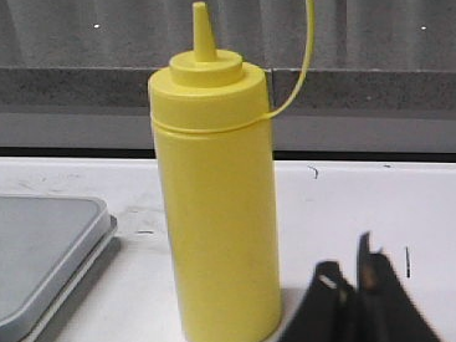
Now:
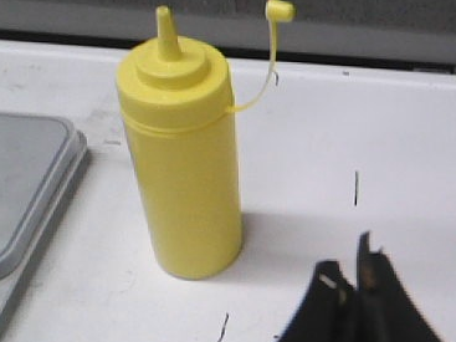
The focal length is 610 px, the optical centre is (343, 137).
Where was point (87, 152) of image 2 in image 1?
[117, 239]
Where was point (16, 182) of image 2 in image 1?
[38, 251]
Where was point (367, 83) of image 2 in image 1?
[410, 172]
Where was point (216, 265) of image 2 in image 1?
[251, 336]
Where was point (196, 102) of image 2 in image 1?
[230, 99]
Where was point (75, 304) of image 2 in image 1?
out of view
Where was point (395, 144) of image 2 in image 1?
[448, 221]
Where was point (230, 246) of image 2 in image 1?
[268, 310]
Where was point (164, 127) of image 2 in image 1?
[196, 129]
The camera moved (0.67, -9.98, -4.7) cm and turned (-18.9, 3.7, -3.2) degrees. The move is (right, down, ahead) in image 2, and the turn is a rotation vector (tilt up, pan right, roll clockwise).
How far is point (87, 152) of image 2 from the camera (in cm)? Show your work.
In image 1: (117, 239)
Lens distortion: small
Corrected for the turn = (117, 239) rotated by (18.9, -3.7, 3.2) degrees = (70, 22)
Disparity in y = 22 - 152 = -130 px
Pixels from centre = 22 - 137 = -115 px
Depth = (focal length * move down - pixels from centre * move ahead) / disparity = (610 * (-9.98) - (-115) * (-4.7)) / (-130) = (-6087.8 - 540.5) / (-130) = -6628.3 / (-130) = 51.0 cm
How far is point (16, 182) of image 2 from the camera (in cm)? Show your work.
In image 1: (38, 251)
Lens distortion: small
Corrected for the turn = (38, 251) rotated by (18.9, -3.7, 3.2) degrees = (-13, 29)
Disparity in y = 29 - 182 = -153 px
Pixels from centre = 29 - 137 = -108 px
Depth = (focal length * move down - pixels from centre * move ahead) / disparity = (610 * (-9.98) - (-108) * (-4.7)) / (-153) = (-6087.8 - 507.6) / (-153) = -6595.4 / (-153) = 43.1 cm
